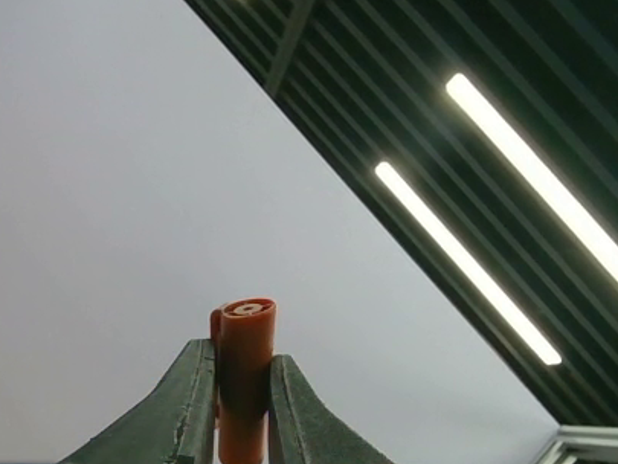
The 3D distance between the spot at x=269, y=222 and the spot at x=19, y=139 comes to 340 millimetres.
The spot at x=534, y=14 lies at roughly 2168 millimetres from the camera.
Out of the spot at x=19, y=139 and the spot at x=589, y=156, the one further from the camera is the spot at x=589, y=156.
From the lens, the spot at x=443, y=431 is about 867 millimetres away.
From the viewpoint of this photo, the spot at x=319, y=104 is 3323 millimetres away.
